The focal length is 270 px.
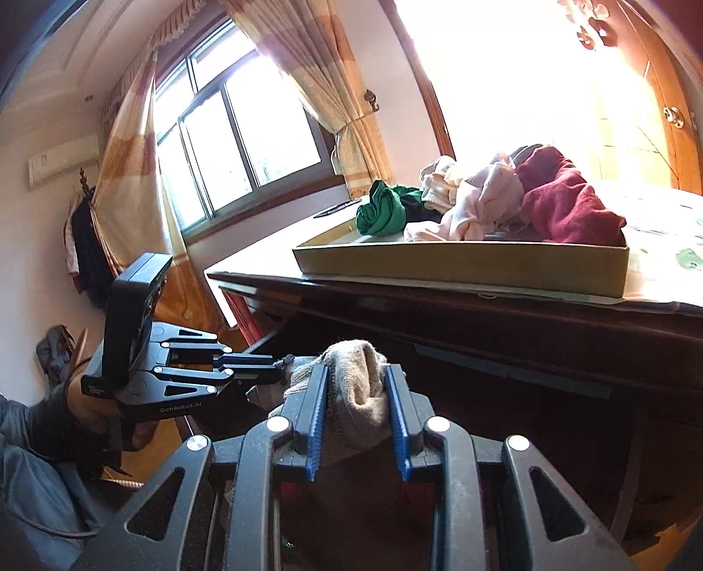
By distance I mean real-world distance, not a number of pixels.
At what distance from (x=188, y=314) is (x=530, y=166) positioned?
6.815 feet

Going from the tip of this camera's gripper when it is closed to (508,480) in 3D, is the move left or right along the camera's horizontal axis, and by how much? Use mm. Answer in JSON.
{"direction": "right", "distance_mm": 39}

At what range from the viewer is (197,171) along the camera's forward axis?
1.59 m

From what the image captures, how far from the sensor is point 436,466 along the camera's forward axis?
0.209 ft

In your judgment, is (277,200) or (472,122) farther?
(277,200)

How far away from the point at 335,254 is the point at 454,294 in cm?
12.6

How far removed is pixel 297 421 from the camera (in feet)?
0.26

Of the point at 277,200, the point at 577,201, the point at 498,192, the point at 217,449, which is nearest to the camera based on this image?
the point at 217,449

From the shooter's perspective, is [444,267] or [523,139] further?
[523,139]

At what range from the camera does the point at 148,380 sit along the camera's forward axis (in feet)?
0.50

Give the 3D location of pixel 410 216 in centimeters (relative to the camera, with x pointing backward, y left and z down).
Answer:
(-33.1, -6.8, -11.4)

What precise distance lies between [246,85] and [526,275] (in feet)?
6.12

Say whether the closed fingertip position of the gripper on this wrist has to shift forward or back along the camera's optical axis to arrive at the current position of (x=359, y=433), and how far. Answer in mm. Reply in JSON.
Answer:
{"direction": "back", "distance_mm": 32}

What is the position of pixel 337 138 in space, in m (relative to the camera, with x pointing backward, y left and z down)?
(-1.094, 0.096, -0.780)

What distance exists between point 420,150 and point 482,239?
1.14 meters

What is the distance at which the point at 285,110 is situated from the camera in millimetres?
1215

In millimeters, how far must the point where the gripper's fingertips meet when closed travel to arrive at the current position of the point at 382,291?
99

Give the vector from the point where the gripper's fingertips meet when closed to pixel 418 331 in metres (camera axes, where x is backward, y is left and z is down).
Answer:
(-0.084, -0.047, -0.016)

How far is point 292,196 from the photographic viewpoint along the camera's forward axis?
4.417ft

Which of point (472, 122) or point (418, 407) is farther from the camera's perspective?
point (472, 122)

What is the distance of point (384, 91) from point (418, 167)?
0.42 m

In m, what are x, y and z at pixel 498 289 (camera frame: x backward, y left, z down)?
(-0.151, -0.086, -0.010)

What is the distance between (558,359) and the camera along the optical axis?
0.445 feet

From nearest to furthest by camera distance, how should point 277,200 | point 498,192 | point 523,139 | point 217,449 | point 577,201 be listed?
point 217,449, point 577,201, point 498,192, point 523,139, point 277,200

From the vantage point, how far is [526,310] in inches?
5.41

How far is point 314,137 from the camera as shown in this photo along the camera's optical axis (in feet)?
3.86

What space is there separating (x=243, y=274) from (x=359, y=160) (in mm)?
951
